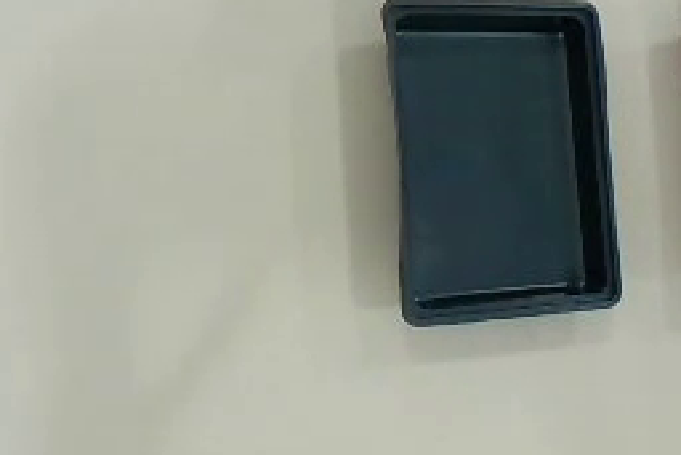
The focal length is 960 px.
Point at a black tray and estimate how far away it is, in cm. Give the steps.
Position in the image: (509, 232)
Endpoints: (401, 163), (608, 150)
Size in pixels = sqrt((608 - 401)^2 + (163 - 150)^2) = 207 px
Actual size ≈ 12.8 cm
Depth = focal length * actual size / size in pixels = 960 * 12.8 / 207 = 59.4 cm
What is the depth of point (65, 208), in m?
0.51
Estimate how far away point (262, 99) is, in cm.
54.7
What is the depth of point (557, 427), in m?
0.60
